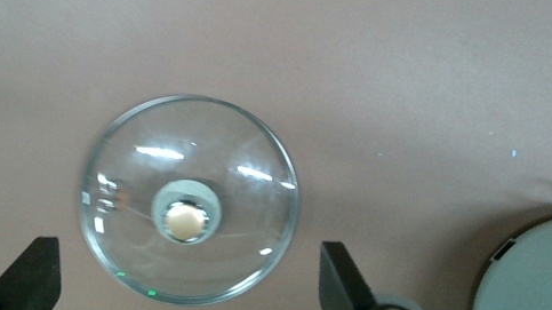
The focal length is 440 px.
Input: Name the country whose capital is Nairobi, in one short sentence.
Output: Nairobi is the capital of Kenya.
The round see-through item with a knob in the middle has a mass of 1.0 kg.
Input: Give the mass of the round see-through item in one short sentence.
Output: Its mass is 1.0 kg.
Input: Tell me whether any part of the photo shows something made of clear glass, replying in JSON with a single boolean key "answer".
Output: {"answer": true}
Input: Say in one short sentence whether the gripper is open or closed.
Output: The gripper is open.
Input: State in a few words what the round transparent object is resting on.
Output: a plain brownish-grey surface
Input: From the tips of the fingers, how far is it to the spot at x=186, y=199? Report lengths in m.
Output: approximately 0.29m
